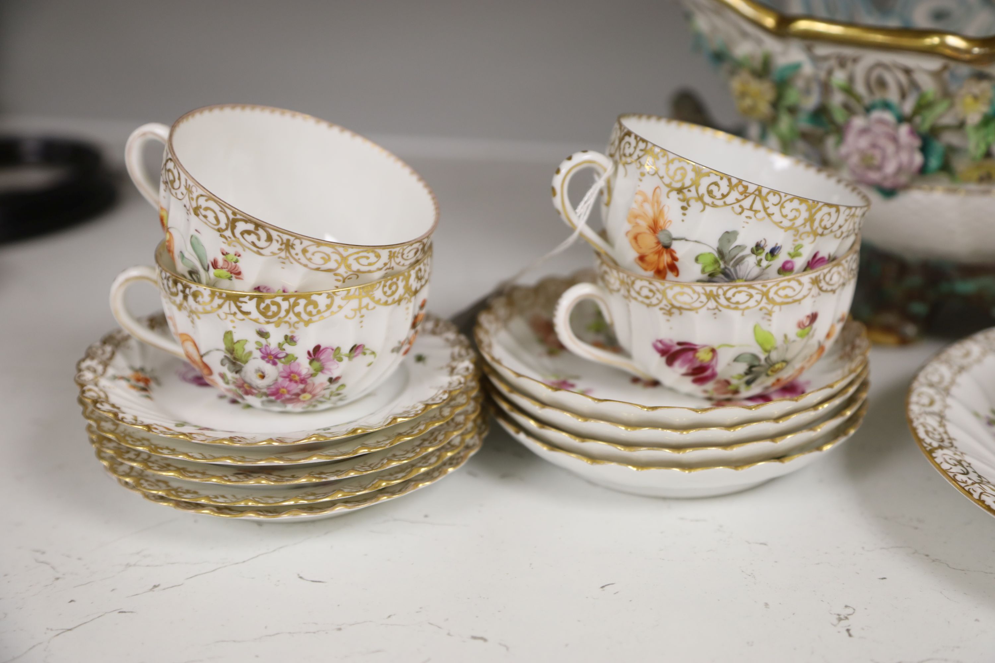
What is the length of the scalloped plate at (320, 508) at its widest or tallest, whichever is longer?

roughly 12.2 cm

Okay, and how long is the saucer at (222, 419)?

roughly 14.0 cm

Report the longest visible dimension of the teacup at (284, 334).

roughly 10.2 cm

